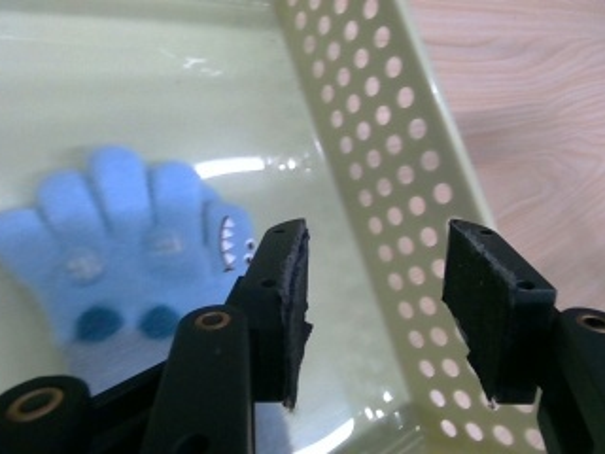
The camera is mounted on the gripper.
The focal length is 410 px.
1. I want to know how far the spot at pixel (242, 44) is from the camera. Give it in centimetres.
23
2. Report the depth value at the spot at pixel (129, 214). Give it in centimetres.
16
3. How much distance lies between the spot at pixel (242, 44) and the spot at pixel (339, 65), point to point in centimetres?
6
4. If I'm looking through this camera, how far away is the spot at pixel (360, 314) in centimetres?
22
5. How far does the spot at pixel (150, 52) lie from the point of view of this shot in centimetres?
21
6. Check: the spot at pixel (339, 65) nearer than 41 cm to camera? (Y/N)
Y.
